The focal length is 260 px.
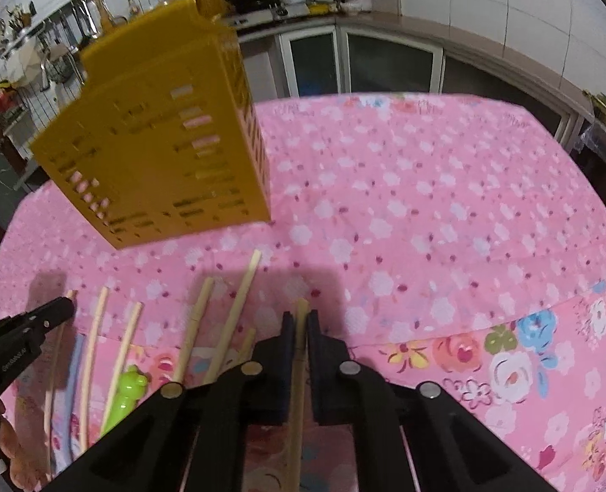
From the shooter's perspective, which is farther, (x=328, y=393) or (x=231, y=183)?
(x=231, y=183)

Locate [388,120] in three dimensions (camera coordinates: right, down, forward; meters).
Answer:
(0.093, -0.136, 0.248)

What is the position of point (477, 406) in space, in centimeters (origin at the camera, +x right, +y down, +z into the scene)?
(9.6, 8.7, 9.8)

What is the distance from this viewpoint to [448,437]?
0.04m

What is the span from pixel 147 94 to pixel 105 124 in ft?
0.11

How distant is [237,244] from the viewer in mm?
178

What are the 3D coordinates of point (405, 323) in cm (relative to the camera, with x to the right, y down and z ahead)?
(5.7, 4.3, 13.3)

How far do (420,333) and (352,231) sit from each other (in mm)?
79

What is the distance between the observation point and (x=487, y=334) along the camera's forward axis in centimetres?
12.0

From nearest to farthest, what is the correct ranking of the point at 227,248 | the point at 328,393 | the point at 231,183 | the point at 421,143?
the point at 328,393 → the point at 231,183 → the point at 227,248 → the point at 421,143

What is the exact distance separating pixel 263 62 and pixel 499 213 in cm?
112.4

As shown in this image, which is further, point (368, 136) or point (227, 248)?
point (368, 136)

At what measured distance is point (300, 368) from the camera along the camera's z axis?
11.1 cm

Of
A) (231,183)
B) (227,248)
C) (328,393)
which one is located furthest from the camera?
(227,248)

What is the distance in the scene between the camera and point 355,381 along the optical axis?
6.5 centimetres

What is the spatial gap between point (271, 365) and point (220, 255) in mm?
114

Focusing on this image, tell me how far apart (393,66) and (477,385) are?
1138 mm

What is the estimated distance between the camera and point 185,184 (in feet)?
0.50

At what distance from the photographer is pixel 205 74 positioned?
0.322ft

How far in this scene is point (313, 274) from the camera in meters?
0.16

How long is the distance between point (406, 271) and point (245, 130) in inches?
4.97

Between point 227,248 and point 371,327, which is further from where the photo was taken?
point 227,248

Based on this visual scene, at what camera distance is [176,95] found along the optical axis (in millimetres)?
104
